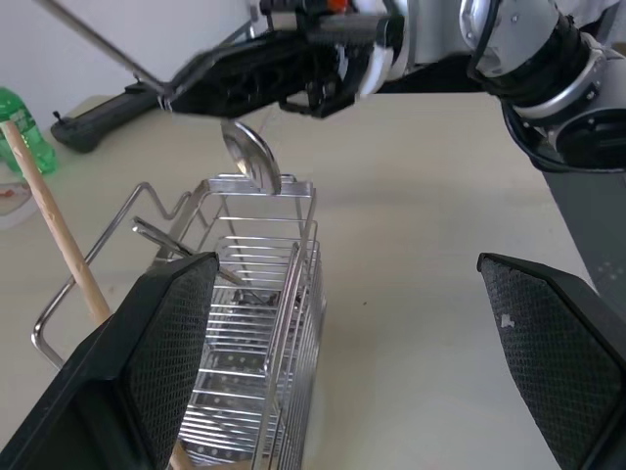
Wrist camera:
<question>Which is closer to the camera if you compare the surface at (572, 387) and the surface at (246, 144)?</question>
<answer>surface at (572, 387)</answer>
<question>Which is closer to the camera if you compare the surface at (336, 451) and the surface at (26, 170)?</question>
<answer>surface at (26, 170)</answer>
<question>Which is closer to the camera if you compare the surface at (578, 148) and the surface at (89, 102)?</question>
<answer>surface at (578, 148)</answer>
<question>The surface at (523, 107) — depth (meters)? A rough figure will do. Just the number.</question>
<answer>0.25</answer>
